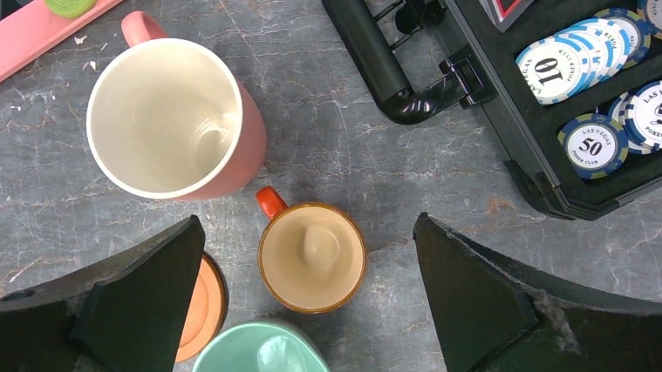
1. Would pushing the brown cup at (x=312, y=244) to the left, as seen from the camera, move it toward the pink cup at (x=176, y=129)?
yes
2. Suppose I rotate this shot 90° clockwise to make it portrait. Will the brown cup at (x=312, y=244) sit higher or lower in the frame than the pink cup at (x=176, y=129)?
lower
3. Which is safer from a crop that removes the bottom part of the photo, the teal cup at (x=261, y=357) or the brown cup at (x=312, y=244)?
the brown cup
